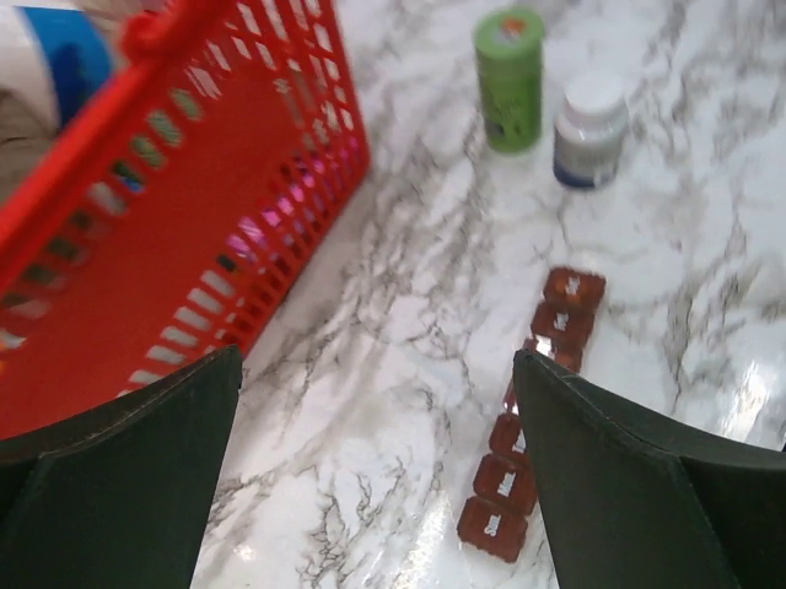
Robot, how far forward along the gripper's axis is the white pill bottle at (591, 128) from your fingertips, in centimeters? Approx. 22.3 centimeters
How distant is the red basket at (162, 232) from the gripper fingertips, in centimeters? Approx. 18.7 centimeters
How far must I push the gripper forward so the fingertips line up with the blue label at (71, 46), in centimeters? Approx. 25.9 centimeters
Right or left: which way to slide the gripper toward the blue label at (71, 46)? Left
